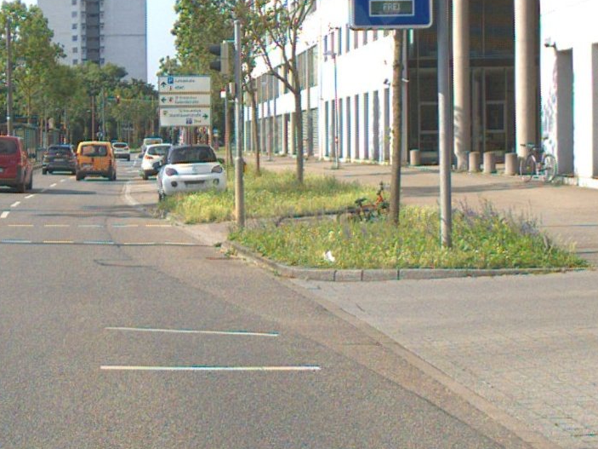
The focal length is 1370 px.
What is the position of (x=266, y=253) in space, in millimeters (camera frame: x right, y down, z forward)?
(-460, 385, 19290)

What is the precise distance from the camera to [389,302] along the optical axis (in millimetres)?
14403

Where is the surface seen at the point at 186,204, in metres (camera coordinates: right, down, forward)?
(-2.32, -0.39, 28.45)

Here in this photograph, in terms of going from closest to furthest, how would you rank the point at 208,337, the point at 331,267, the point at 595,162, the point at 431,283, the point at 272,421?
the point at 272,421, the point at 208,337, the point at 431,283, the point at 331,267, the point at 595,162

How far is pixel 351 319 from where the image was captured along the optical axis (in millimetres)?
12972

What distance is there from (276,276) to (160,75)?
54787mm

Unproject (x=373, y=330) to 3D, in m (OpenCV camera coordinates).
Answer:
(0.63, 0.87, 12.17)

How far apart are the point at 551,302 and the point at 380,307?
164 cm

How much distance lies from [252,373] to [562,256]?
7.69m

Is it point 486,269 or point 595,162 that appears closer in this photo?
point 486,269

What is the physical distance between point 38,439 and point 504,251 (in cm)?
1001

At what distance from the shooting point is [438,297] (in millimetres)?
14482

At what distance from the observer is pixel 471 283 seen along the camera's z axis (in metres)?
15.5

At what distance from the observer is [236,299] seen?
1474 cm

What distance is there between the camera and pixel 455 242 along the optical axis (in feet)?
57.8

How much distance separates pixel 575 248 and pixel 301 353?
8.12 m

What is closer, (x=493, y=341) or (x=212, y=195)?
(x=493, y=341)

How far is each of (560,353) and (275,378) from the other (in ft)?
8.17

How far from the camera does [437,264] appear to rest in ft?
54.4

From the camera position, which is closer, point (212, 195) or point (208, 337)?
point (208, 337)

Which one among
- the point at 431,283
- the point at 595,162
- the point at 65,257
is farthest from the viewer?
the point at 595,162

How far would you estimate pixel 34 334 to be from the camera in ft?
37.4

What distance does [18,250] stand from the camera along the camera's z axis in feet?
68.8
